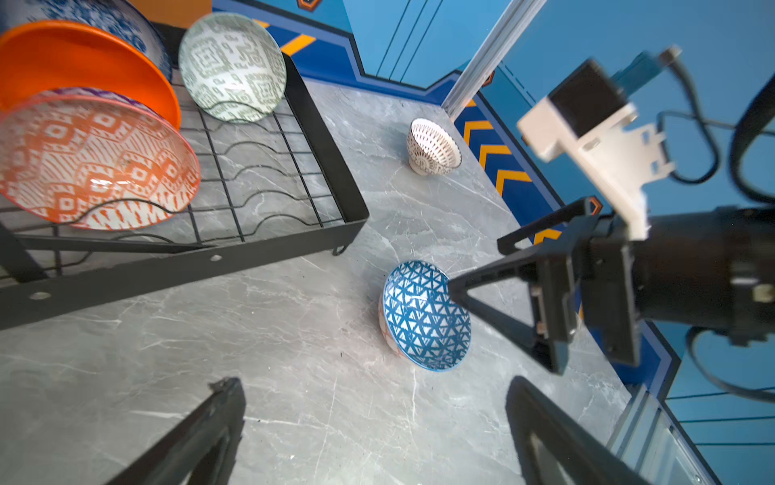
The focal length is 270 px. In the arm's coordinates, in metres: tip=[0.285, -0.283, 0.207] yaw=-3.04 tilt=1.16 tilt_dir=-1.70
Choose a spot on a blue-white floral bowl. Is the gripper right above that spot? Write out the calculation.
Blue-white floral bowl: at (429, 325)
Where the gripper would land: (269, 431)
Gap right in the picture: about 0.168 m
Gap up in the picture: about 0.103 m
Picture right, in the arm's axes = (cos(yaw), sin(yaw)) = (cos(-3.04), sin(-3.04)) = (-0.995, -0.101)
Picture up, in the arm's axes = (-sin(yaw), cos(yaw)) = (0.101, -0.995)
Move = gap right * picture right + gap up * picture up = 0.168 * (-0.995, -0.101) + 0.103 * (0.101, -0.995) = (-0.157, -0.119) m
New position = tip + move = (0.285, -0.283) + (-0.157, -0.119) = (0.128, -0.402) m
Distance to move = sqrt((-0.157)^2 + (-0.119)^2) = 0.197 m
Lined up (within 0.02 m)? 0.197 >= 0.02, so no
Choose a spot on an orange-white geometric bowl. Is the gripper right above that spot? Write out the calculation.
Orange-white geometric bowl: at (90, 150)
Where the gripper would land: (269, 431)
Gap right in the picture: about -0.195 m
Gap up in the picture: about 0.181 m
Picture right, in the arm's axes = (cos(yaw), sin(yaw)) = (cos(-3.04), sin(-3.04)) = (-0.995, -0.101)
Picture up, in the arm's axes = (-sin(yaw), cos(yaw)) = (0.101, -0.995)
Move = gap right * picture right + gap up * picture up = -0.195 * (-0.995, -0.101) + 0.181 * (0.101, -0.995) = (0.212, -0.160) m
New position = tip + move = (0.285, -0.283) + (0.212, -0.160) = (0.497, -0.443) m
Distance to move = sqrt(0.212^2 + (-0.160)^2) = 0.266 m
Lined up (within 0.02 m)? 0.266 >= 0.02, so no
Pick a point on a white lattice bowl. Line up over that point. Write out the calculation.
White lattice bowl: at (426, 164)
Where the gripper would land: (269, 431)
Gap right in the picture: about 0.177 m
Gap up in the picture: about 0.363 m
Picture right, in the arm's axes = (cos(yaw), sin(yaw)) = (cos(-3.04), sin(-3.04)) = (-0.995, -0.101)
Picture up, in the arm's axes = (-sin(yaw), cos(yaw)) = (0.101, -0.995)
Move = gap right * picture right + gap up * picture up = 0.177 * (-0.995, -0.101) + 0.363 * (0.101, -0.995) = (-0.139, -0.379) m
New position = tip + move = (0.285, -0.283) + (-0.139, -0.379) = (0.146, -0.662) m
Distance to move = sqrt((-0.139)^2 + (-0.379)^2) = 0.404 m
Already lined up (within 0.02 m)? 0.404 >= 0.02, so no
